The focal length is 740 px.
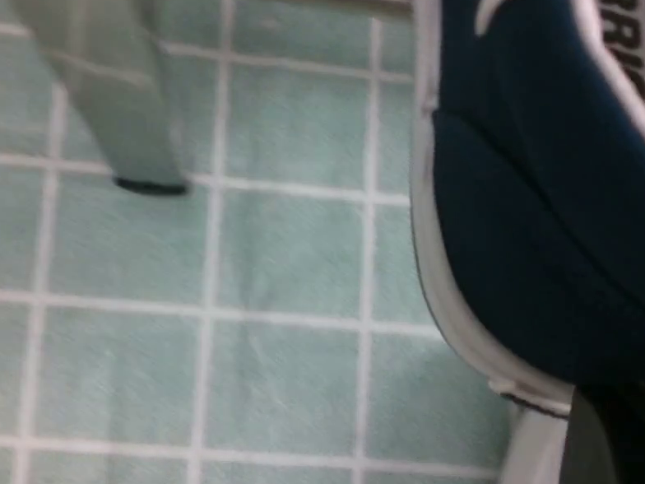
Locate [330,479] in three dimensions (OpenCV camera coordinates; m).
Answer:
(0.002, 0.069, 0.214)

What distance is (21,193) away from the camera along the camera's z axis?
21.8cm

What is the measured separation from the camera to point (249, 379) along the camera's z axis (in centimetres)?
21.6

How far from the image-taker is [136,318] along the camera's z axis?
8.49 inches

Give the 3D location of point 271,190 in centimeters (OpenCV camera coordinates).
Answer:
(-1.5, -1.6, 22.7)

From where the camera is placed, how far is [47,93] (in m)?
0.223

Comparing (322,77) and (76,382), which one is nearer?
(76,382)

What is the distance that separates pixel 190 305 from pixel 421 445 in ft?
0.262

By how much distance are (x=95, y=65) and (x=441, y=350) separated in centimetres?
13.1

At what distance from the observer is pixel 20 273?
0.214 m

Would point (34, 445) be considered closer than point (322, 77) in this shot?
Yes

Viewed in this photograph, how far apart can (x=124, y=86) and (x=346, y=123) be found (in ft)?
0.302

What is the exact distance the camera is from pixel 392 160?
23.3 cm

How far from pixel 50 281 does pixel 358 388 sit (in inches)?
3.71

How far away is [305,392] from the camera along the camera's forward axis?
0.714 feet

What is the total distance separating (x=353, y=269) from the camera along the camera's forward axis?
22.5 centimetres

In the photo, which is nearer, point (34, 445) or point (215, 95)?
point (34, 445)

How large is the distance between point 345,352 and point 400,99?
82 millimetres

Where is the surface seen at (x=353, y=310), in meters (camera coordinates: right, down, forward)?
(0.009, 0.021, 0.223)

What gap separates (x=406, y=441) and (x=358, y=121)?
0.099 m

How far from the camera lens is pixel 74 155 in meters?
0.221
